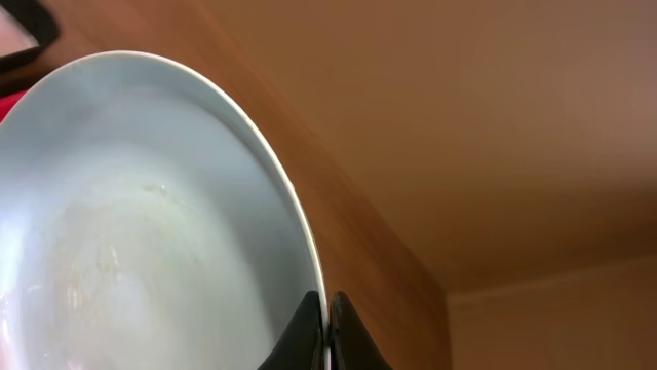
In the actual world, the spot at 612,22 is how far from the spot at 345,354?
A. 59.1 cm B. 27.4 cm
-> A
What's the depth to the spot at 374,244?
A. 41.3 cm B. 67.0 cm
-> B
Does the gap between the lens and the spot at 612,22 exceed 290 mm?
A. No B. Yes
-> B
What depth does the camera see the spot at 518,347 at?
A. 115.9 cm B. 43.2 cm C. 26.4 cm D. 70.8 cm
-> D
